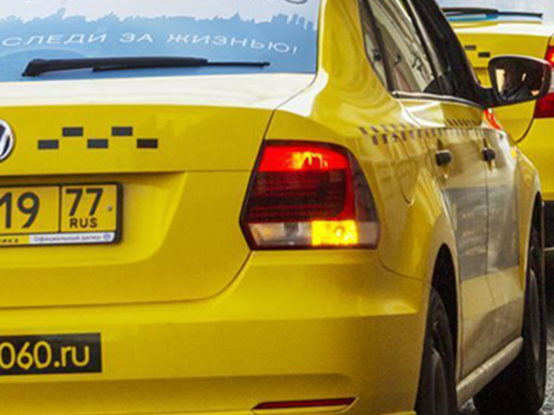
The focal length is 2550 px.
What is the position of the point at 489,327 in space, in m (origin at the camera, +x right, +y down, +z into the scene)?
(0.57, 0.33, 6.89)

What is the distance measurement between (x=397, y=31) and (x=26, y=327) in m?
1.73

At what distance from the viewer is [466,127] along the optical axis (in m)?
6.84

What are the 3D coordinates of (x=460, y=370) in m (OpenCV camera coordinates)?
(0.46, 0.41, 6.40)

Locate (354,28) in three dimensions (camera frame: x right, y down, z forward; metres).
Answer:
(0.18, -0.42, 6.03)

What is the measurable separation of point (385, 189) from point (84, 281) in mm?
725

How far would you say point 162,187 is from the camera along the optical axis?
540cm

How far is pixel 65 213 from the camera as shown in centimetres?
539

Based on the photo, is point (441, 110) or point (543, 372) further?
point (543, 372)

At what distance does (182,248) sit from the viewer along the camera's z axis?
5.36m

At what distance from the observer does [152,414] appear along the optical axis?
17.4ft

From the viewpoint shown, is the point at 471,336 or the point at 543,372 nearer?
the point at 471,336

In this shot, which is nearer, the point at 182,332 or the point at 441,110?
the point at 182,332

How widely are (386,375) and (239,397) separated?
1.18ft

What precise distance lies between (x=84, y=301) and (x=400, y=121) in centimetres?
105

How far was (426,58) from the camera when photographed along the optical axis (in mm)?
6932

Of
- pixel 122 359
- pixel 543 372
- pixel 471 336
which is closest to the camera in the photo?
pixel 122 359

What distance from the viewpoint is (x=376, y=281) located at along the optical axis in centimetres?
550

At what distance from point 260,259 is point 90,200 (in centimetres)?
38

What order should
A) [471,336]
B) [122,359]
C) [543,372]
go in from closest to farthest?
[122,359] < [471,336] < [543,372]

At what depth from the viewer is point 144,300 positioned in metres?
5.34

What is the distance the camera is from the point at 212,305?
5.33 meters

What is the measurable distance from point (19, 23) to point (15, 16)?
0.14 ft
